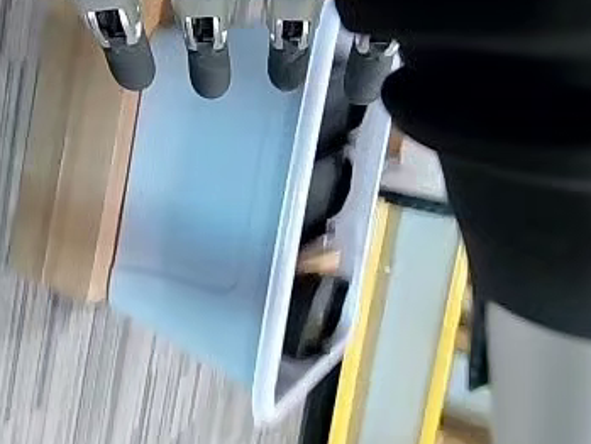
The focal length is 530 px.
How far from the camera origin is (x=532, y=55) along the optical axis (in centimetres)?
6.4

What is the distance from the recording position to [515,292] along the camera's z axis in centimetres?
8.1

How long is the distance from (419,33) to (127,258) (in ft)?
2.05

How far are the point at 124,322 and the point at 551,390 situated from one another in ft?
3.08

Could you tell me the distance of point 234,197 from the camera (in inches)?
22.99

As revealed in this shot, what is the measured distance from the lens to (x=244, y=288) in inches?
22.93

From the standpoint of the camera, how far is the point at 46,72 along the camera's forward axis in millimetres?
648

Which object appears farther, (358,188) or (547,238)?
(358,188)

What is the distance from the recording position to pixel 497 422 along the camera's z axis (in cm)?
9.9

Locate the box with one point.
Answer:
(222, 251)

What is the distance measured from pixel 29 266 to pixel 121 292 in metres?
0.13

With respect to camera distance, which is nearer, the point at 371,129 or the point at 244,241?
the point at 244,241

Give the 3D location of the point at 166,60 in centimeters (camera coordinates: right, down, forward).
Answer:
(-15.5, -19.5, 61.7)

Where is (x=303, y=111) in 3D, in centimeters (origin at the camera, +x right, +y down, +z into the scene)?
(0.8, -11.4, 54.1)

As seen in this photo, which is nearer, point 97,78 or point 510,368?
point 510,368

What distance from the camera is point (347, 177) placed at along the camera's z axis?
2.622 ft

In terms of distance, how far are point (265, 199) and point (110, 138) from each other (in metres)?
0.21

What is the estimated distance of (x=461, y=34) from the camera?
6.5 cm
